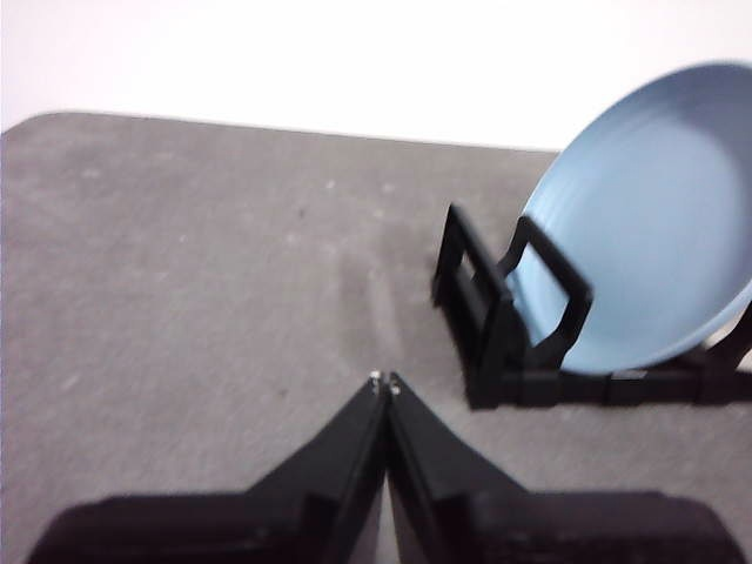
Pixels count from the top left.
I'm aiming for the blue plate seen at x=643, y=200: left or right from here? right
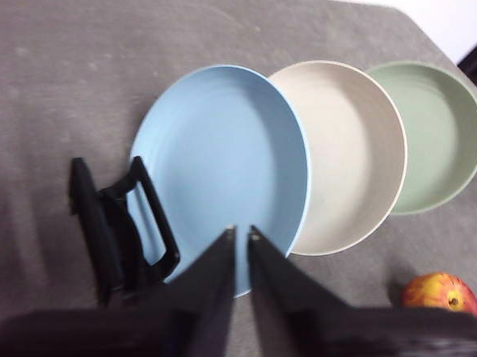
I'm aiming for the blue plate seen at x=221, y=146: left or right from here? left
